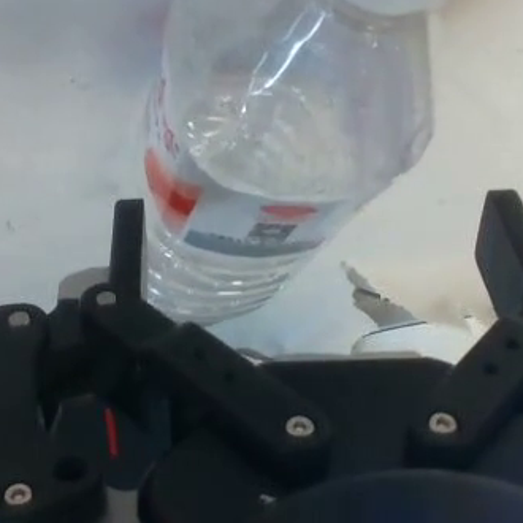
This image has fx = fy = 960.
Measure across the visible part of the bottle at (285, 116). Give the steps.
Physical span ≈ 6.6 cm
Opposite edges: (158, 80), (420, 155)
Apparent span = √((420 − 158)² + (155 − 80)²) = 273 px
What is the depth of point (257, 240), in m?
0.26
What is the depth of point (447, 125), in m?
0.37
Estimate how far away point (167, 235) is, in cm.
27.3
